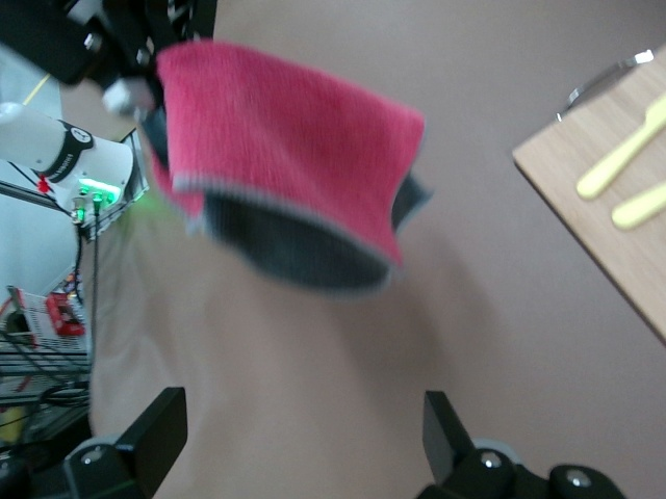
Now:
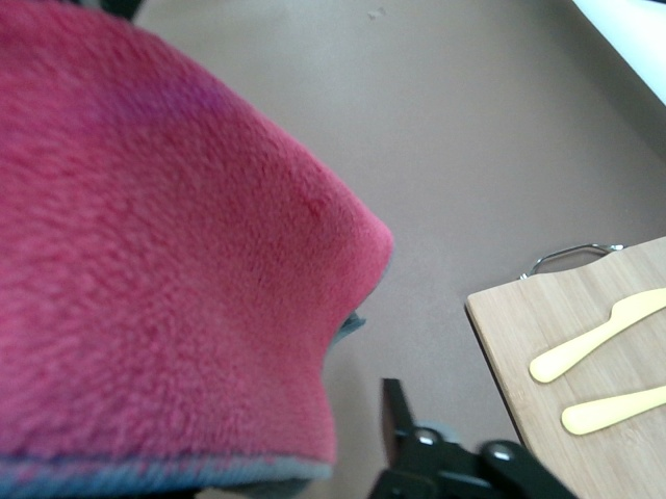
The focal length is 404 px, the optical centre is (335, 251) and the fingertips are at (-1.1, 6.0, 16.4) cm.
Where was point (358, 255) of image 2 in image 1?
[388, 129]
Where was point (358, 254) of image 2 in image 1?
[387, 128]
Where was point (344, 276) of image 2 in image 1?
[383, 146]
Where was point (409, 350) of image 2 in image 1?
[476, 212]
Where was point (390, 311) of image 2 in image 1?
[455, 189]
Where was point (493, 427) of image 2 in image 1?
[558, 247]
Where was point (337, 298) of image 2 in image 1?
[385, 166]
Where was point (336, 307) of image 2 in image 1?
[387, 172]
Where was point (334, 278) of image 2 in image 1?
[374, 149]
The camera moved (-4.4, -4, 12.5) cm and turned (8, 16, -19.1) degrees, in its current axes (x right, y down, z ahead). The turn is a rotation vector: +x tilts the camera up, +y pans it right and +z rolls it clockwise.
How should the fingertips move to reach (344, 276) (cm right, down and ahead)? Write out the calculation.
Match in image 1: (383, 146)
Lens distortion: small
Corrected for the turn = (383, 146) rotated by (-8, -16, 19.1) degrees = (293, 206)
Disparity in y = 206 − 276 = -70 px
Pixels from centre = 206 − 251 = -45 px
Depth = (focal length × move down − pixels from centre × move ahead) / disparity = (404 × (-4) − (-45) × 12.5) / (-70) = (-1616 − (-562.5)) / (-70) = -1053.5 / (-70) = 15.1 cm
Right of the camera = (x − centre x) × depth / focal length = (344 − 335) × 15.1 / 404 = 0.3 cm
Down from the camera = (y − centre y) × depth / focal length = (276 − 251) × 15.1 / 404 = 0.9 cm
From the fingertips = (right, down, depth) − fingertips = (0.3, 0.9, 15.1) − (-1.1, 6.0, 16.4) = (1.4, -5.1, -1.3) cm
Between the fingers? no
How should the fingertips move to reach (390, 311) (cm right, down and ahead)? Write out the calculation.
Match in image 1: (455, 189)
Lens distortion: small
Corrected for the turn = (455, 189) rotated by (-8, -16, 19.1) degrees = (344, 269)
Disparity in x = 344 − 390 = -46 px
Pixels from centre = 344 − 335 = 9 px
Depth = (focal length × move right − pixels from centre × move ahead) / disparity = (404 × (-4.4) − 9 × 12.5) / (-46) = (-1777.6 − 112.5) / (-46) = -1890.1 / (-46) = 41.1 cm
Right of the camera = (x − centre x) × depth / focal length = (390 − 335) × 41.1 / 404 = 5.6 cm
Down from the camera = (y − centre y) × depth / focal length = (311 − 251) × 41.1 / 404 = 6.1 cm
From the fingertips = (right, down, depth) − fingertips = (5.6, 6.1, 41.1) − (-1.1, 6.0, 16.4) = (6.7, 0.1, 24.7) cm
Between the fingers? no
